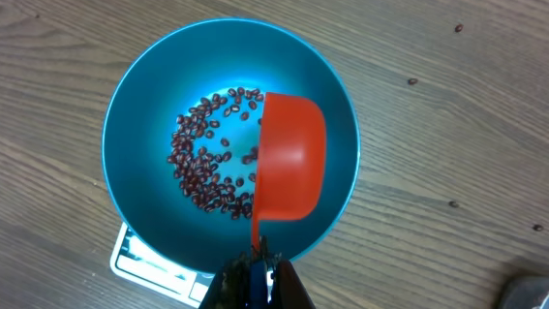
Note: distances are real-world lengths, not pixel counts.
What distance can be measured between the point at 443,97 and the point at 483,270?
17.2cm

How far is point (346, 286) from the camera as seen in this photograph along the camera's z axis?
299 millimetres

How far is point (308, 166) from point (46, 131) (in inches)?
11.45

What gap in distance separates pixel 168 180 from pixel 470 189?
0.281 m

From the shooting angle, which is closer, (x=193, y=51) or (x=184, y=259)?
(x=184, y=259)

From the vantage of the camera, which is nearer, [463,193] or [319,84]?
[319,84]

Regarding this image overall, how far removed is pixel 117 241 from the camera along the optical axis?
28.1 centimetres

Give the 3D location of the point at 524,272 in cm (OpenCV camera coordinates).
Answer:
(24.1, 11.4, 30.3)

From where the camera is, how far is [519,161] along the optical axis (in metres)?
0.309

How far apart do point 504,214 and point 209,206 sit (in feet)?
0.923

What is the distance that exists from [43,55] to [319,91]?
0.909 feet

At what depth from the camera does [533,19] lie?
31.7cm

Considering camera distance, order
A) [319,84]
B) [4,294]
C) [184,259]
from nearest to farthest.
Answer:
[184,259] < [319,84] < [4,294]

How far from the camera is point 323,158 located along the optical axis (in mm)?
142

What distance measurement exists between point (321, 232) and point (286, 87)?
120 millimetres

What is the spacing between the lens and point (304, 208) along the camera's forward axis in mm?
141

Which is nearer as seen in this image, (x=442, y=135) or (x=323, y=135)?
(x=323, y=135)

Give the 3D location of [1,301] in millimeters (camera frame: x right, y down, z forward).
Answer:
(-263, 142, 292)

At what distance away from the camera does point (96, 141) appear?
0.301 m

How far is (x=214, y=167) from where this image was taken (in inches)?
10.21

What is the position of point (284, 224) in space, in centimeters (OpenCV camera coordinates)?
(0.7, 5.4, 24.2)

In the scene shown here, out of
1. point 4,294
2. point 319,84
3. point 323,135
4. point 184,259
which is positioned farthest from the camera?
point 4,294

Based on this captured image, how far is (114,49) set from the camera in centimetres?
30.7
